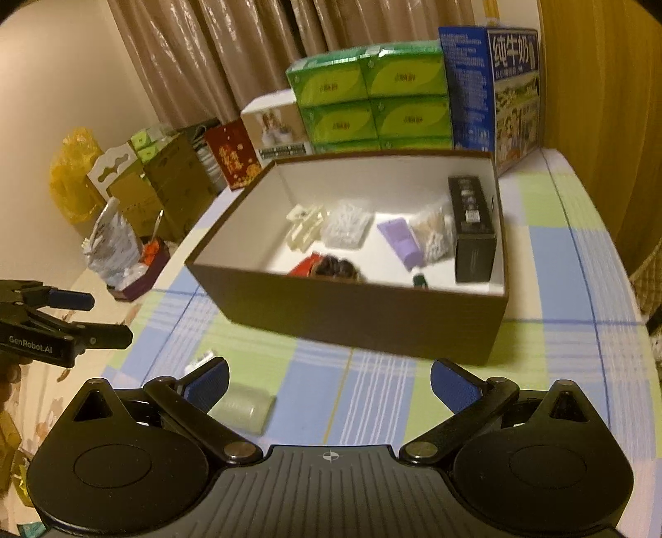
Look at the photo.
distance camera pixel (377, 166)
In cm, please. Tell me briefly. Looking through the camera, pixel (377, 166) is about 42.2 centimeters away.
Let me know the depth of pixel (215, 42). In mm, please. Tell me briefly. Pixel (215, 42) has a depth from the camera of 1127 millimeters.
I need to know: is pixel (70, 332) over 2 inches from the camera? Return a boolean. true
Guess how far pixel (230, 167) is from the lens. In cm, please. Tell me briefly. The range from the camera to pixel (230, 167) is 63.9 centimeters.
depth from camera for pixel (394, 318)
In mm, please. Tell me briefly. In this image, the depth of pixel (394, 318) is roughly 269 millimeters.
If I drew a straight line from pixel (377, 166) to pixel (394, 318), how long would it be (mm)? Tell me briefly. Straight-line distance, pixel (377, 166) to pixel (394, 318): 253 millimeters.
